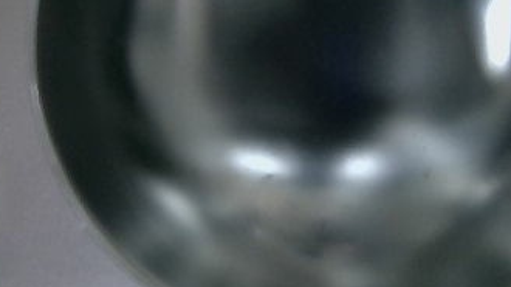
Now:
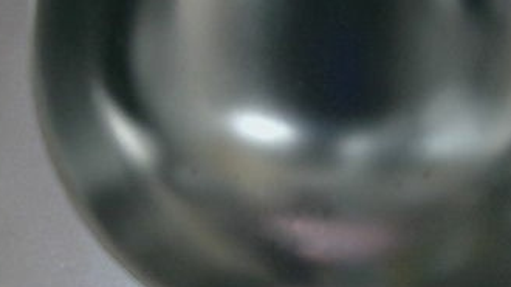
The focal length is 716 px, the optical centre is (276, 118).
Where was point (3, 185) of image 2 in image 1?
[13, 126]
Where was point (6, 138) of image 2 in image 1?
[14, 60]
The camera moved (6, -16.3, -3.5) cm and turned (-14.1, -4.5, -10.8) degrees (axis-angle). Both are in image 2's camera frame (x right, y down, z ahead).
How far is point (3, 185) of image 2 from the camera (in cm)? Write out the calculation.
In image 1: (13, 126)
Lens distortion: small
With the camera's turn undone = (13, 126) rotated by (14.1, 4.5, 10.8) degrees = (87, -96)
Shift in y = -96 - 185 = -281 px
Pixels from centre = -96 - 118 = -214 px
Depth = (focal length · move down - pixels from centre · move ahead) / shift = (716 · (-16.3) - (-214) · (-3.5)) / (-281) = (-11670.8 - 749) / (-281) = -12419.8 / (-281) = 44.2 cm
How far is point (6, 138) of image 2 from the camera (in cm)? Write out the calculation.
In image 1: (14, 60)
Lens distortion: small
With the camera's turn undone = (14, 60) rotated by (14.1, 4.5, 10.8) degrees = (95, -166)
Shift in y = -166 - 138 = -304 px
Pixels from centre = -166 - 118 = -284 px
Depth = (focal length · move down - pixels from centre · move ahead) / shift = (716 · (-16.3) - (-284) · (-3.5)) / (-304) = (-11670.8 - 994) / (-304) = -12664.8 / (-304) = 41.7 cm
